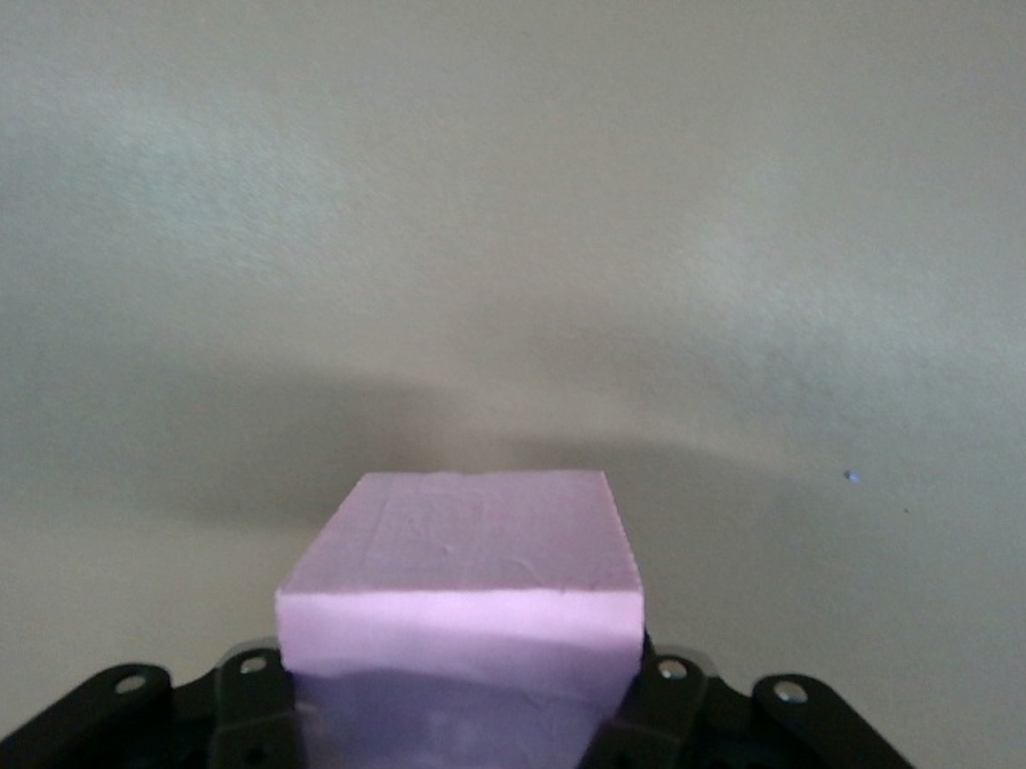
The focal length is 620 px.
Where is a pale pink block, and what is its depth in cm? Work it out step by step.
Pixel: (497, 577)
Opposite edges: (304, 557), (641, 597)
Apparent span = sqrt((641 - 304)^2 + (597 - 557)^2) = 339 px
True span ≈ 6.3 cm
Distance = focal length * true span / apparent span = 620 * 6.3 / 339 = 11.5 cm
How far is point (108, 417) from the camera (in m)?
0.24
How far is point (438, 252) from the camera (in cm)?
23.8
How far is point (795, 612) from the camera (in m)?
0.27
